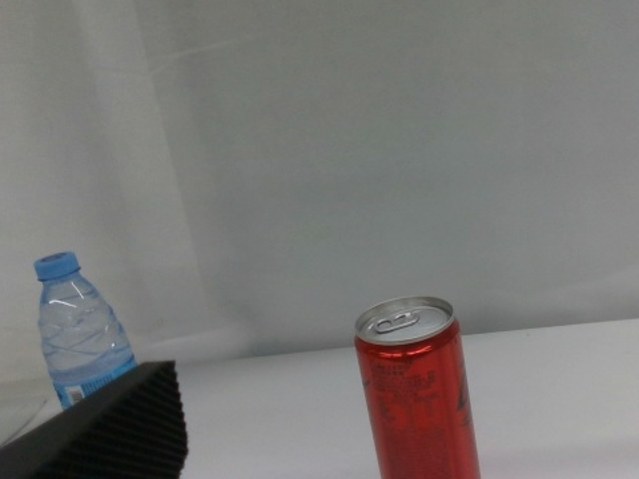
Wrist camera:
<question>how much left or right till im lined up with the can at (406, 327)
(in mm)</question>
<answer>left: 8</answer>
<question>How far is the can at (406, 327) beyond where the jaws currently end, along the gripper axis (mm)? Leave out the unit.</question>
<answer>169</answer>
